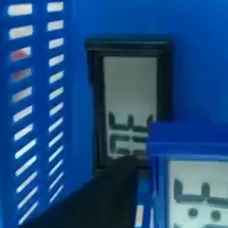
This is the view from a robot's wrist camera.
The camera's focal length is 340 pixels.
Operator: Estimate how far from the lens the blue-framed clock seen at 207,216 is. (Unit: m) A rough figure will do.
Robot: approx. 0.09 meters
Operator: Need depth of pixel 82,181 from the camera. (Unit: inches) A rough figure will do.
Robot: approx. 7 inches
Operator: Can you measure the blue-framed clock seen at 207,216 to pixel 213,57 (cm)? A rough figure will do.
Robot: approx. 8 centimeters
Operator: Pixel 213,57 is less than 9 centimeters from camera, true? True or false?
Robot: false
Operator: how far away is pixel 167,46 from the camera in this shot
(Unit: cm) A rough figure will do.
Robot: approx. 13 centimeters
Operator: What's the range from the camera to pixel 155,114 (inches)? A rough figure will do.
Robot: approx. 6 inches
